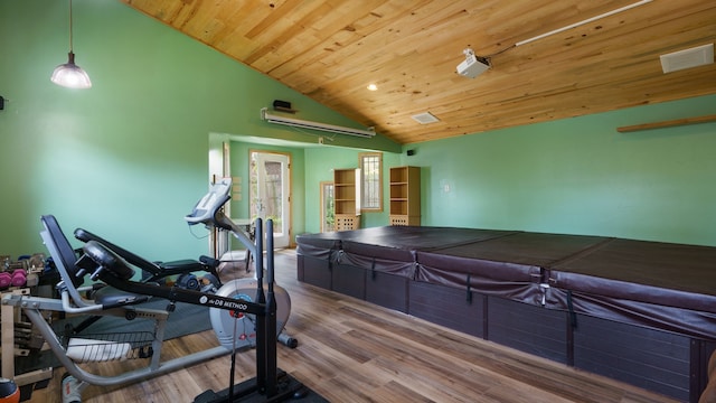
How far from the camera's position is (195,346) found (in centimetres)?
276

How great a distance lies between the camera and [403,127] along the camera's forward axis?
6176 mm

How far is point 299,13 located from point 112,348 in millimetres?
3443

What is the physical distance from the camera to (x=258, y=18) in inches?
152

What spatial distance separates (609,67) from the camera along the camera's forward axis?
3.62 meters

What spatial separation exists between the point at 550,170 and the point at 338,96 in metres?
3.44

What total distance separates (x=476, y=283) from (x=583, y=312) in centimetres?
78

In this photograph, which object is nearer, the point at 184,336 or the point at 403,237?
the point at 184,336

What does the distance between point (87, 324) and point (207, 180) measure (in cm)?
230

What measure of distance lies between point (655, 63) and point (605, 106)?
0.95m

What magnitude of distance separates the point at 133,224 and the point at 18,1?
2590 mm

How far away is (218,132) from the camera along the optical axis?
4.79m

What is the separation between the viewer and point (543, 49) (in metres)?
3.52

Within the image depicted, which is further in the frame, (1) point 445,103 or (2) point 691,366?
(1) point 445,103

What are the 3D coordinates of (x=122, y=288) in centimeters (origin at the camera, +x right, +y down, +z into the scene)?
(-114, 42, 162)

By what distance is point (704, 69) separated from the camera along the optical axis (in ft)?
11.2

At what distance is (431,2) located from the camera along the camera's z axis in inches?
124

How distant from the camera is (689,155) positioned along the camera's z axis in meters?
3.85

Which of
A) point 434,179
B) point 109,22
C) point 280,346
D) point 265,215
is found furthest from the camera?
point 265,215

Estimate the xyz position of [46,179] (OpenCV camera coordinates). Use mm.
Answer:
(-3402, -238, 3670)

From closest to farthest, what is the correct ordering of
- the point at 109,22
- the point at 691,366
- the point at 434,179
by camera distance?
1. the point at 691,366
2. the point at 109,22
3. the point at 434,179

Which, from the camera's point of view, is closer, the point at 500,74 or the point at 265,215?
the point at 500,74

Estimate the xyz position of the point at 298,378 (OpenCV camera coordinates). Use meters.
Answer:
(-0.40, 1.18, 2.24)
